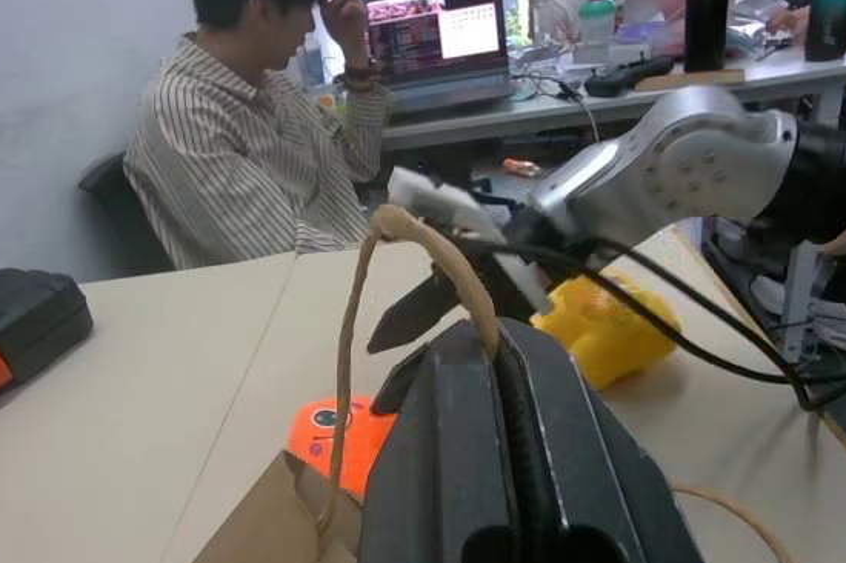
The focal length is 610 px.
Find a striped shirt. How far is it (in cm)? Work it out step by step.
Position in the image: (242, 168)
Endpoints: (135, 140), (355, 197)
Apparent span = sqrt((355 - 135)^2 + (197 - 140)^2) = 227 px
Actual span: about 35.6 cm
Depth = focal length * actual span / apparent span = 610 * 35.6 / 227 = 95.7 cm
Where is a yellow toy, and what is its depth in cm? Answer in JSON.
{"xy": [611, 343], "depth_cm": 41.3}
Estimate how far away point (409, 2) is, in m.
1.22
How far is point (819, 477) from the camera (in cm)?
35.3
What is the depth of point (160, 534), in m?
0.41
